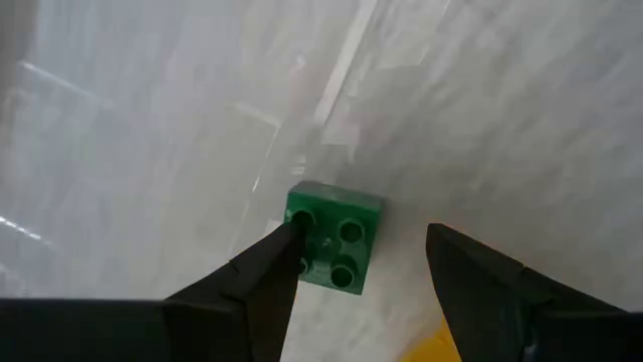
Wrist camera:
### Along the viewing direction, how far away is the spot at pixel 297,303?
about 14.3 centimetres

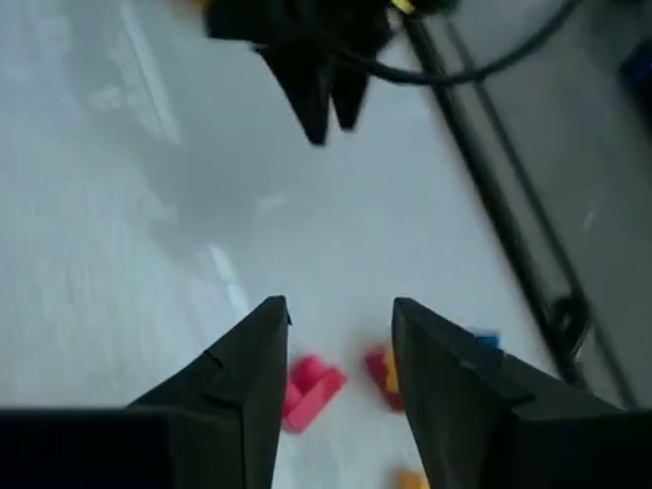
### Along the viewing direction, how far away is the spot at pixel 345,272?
about 44.8 centimetres

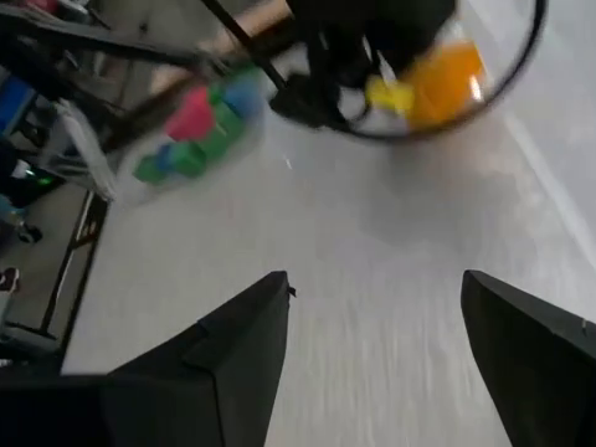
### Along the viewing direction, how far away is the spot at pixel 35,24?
about 53.5 centimetres

